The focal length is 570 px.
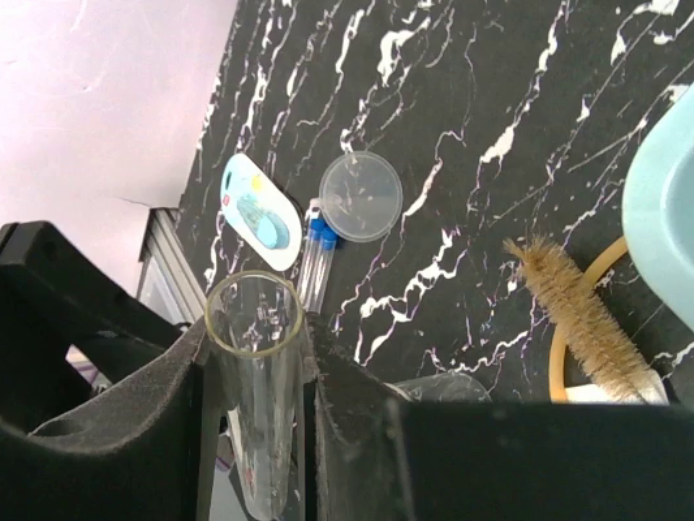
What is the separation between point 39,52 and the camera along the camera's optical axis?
0.57m

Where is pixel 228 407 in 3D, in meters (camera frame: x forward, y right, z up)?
(0.140, -0.030, -0.037)

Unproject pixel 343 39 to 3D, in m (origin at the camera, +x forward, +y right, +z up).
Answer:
(0.464, -0.004, 0.182)

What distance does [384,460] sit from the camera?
0.04 metres

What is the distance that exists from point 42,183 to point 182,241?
18.8 centimetres

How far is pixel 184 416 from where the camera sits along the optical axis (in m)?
0.08

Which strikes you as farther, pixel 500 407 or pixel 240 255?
pixel 240 255

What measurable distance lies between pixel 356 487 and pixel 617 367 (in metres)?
0.27

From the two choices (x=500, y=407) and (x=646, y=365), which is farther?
(x=646, y=365)

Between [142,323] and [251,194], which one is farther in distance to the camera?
[251,194]

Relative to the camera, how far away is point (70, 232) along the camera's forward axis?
729 mm

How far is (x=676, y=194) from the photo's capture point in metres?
0.15

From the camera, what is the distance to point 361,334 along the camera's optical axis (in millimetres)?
457

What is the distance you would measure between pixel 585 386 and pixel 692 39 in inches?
6.92

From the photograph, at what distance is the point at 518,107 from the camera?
0.34m

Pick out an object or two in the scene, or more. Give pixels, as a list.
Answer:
- round clear lid (361, 194)
- clear test tube (257, 379)

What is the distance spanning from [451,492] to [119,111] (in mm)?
717

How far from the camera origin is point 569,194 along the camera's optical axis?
321 mm
